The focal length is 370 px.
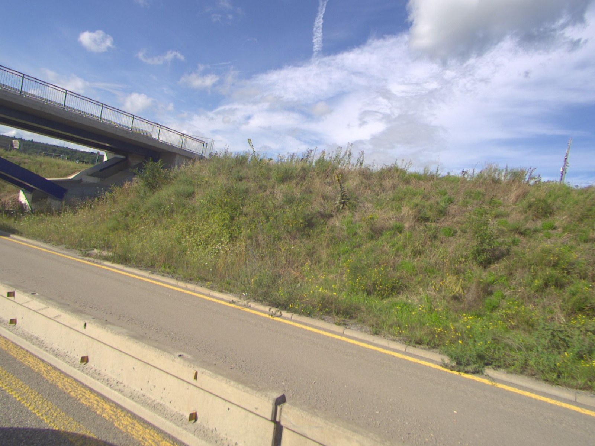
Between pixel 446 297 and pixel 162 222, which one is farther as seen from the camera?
pixel 162 222

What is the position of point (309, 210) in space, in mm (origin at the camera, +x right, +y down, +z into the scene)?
(428, -402, 12746)

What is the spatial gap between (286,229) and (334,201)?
103 inches

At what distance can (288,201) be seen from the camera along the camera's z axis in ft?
46.5

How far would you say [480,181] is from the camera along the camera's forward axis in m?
13.5

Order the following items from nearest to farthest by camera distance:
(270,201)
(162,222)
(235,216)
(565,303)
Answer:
(565,303) < (235,216) < (270,201) < (162,222)

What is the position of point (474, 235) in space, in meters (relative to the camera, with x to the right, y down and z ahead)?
(4.34, 0.29, 8.98)

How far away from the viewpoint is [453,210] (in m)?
11.4

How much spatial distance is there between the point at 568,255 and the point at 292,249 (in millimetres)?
6731

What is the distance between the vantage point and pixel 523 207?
11.0 metres

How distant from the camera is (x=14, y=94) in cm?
2249

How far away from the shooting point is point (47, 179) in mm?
32570

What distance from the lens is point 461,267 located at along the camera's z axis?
9.05 meters

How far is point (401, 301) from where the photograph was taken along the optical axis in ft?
25.5

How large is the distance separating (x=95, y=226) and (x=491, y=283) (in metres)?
14.0

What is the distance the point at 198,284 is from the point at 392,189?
29.1ft

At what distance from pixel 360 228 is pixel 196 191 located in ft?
27.2

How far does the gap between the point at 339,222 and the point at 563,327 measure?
7.01 m

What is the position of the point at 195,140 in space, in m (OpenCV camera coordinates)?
(-9.51, -7.39, 34.38)

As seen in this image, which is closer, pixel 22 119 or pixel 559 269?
pixel 559 269

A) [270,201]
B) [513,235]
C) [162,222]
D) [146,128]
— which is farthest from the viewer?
[146,128]

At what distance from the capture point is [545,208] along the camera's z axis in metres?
10.8
